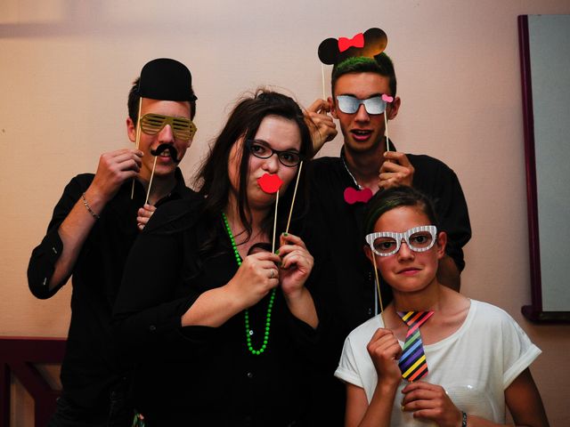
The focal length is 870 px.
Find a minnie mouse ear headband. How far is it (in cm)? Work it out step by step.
Position in the image: (353, 46)
Opposite edges: (319, 54), (387, 38)
Span in the image = √((387 − 319)² + (54 − 38)²) = 70 px
True span ≈ 18.1 cm
Distance = focal length × true span / span in the image = 870 × 18.1 / 70 = 225.0 cm
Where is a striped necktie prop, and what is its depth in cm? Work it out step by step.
Position in the image: (413, 346)
Opposite edges: (411, 382), (415, 311)
Span in the image = √((415 − 411)² + (382 − 311)²) = 71 px
True span ≈ 14.3 cm
Distance = focal length × true span / span in the image = 870 × 14.3 / 71 = 175.2 cm
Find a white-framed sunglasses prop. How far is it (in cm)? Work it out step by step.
Position in the image: (395, 239)
Opposite edges: (369, 245), (436, 236)
Span in the image = √((436 − 369)² + (245 − 236)²) = 68 px
True span ≈ 14.4 cm
Distance = focal length × true span / span in the image = 870 × 14.4 / 68 = 184.2 cm
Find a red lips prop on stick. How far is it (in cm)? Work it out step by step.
Position in the image: (272, 189)
Opposite edges: (268, 173), (274, 253)
Span in the image = √((274 − 268)² + (253 − 173)²) = 80 px
True span ≈ 15.8 cm
Distance = focal length × true span / span in the image = 870 × 15.8 / 80 = 171.8 cm
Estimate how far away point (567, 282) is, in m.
2.66
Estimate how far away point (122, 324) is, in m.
1.68
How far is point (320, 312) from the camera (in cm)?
176.5
